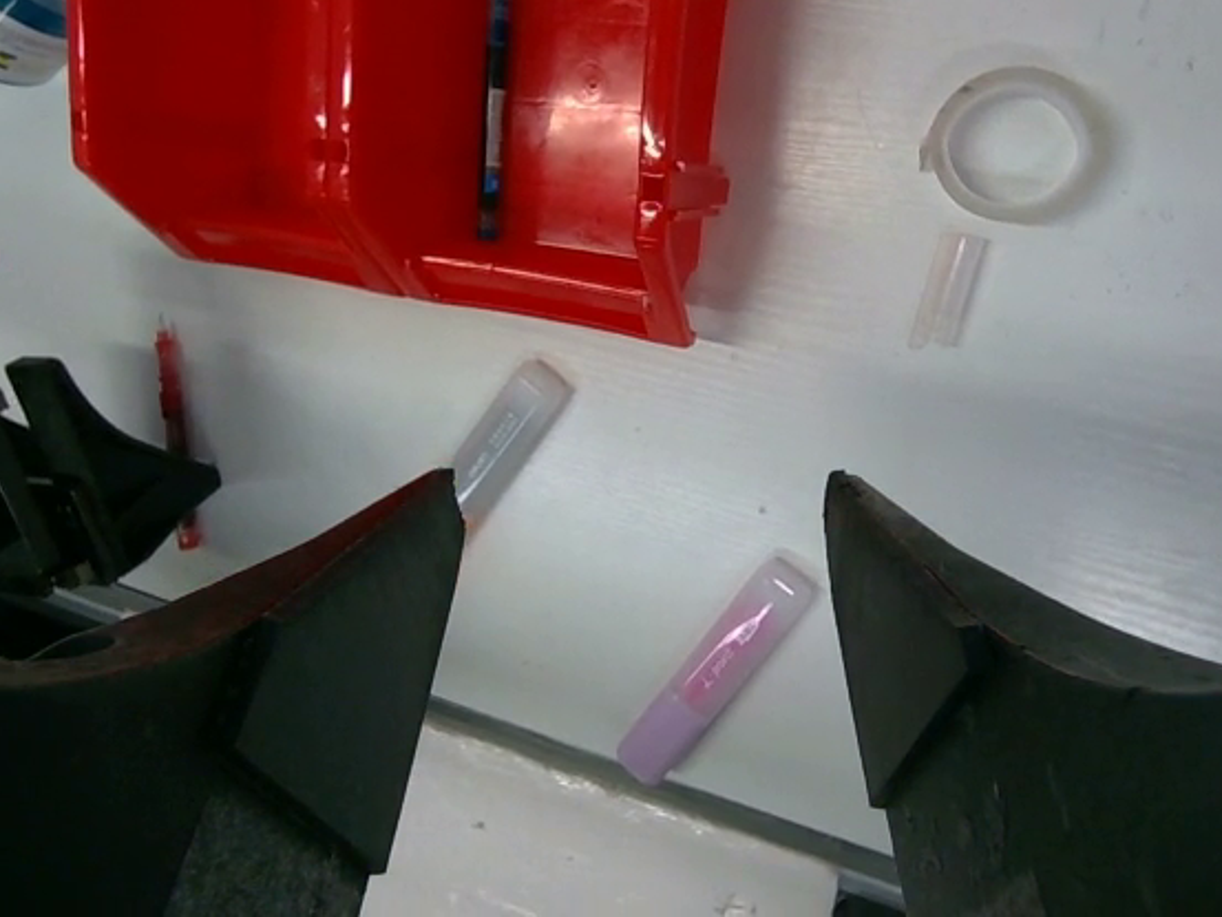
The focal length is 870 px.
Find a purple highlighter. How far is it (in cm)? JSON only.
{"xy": [774, 597], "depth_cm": 34.7}
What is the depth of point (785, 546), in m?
0.347
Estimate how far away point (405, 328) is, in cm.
38.6
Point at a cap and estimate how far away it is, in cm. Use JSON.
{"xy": [670, 728], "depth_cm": 36.6}
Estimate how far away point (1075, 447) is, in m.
0.304
